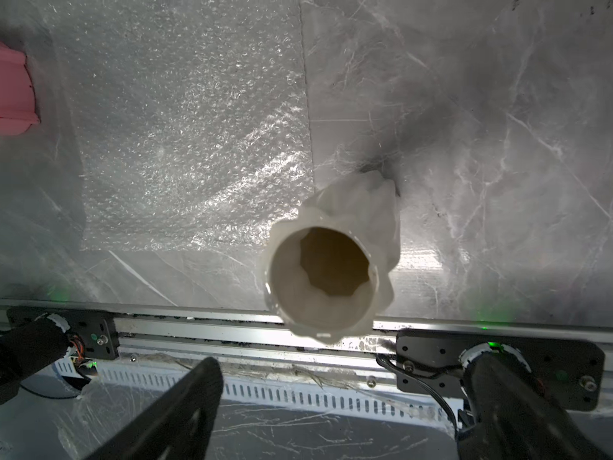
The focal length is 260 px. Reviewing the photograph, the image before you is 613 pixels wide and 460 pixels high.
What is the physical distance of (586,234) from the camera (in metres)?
0.203

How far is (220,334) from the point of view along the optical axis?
36.9 centimetres

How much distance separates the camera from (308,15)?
0.779 feet

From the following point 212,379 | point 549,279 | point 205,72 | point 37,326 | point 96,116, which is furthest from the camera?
point 37,326

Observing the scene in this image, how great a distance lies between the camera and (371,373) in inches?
12.10

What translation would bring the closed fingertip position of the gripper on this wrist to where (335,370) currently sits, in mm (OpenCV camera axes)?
(25, 115, 228)

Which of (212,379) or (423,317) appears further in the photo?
(423,317)

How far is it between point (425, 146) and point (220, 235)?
0.820 feet

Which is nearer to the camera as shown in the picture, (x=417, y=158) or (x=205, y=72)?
(x=417, y=158)

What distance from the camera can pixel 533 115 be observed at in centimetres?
19.6

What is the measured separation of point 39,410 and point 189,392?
2.279ft

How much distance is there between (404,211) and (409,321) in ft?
0.390

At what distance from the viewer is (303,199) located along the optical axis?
0.282m

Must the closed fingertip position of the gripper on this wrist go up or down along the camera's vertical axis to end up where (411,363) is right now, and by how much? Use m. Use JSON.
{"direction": "down", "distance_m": 0.089}

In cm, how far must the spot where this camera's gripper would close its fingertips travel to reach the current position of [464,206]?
20.8

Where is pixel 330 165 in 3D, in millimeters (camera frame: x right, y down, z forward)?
(27, -63, 265)

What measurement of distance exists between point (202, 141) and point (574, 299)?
16.38 inches

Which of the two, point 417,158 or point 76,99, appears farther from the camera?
point 76,99

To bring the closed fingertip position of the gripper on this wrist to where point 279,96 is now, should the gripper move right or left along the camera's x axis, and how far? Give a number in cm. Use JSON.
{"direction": "left", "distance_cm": 3.9}

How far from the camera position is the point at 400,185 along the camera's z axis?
0.809 ft

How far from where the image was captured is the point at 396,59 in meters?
0.222

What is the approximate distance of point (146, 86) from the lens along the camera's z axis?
1.024 feet

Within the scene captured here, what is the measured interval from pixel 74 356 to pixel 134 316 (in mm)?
139

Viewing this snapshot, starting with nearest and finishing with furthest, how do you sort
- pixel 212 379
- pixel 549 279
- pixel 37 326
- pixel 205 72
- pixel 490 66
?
pixel 212 379 < pixel 490 66 < pixel 549 279 < pixel 205 72 < pixel 37 326

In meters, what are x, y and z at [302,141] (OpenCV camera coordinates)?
(-0.002, -0.086, 0.268)

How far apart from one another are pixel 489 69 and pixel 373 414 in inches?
14.73

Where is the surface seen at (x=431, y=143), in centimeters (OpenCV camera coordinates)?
(11.9, -7.6, 22.8)
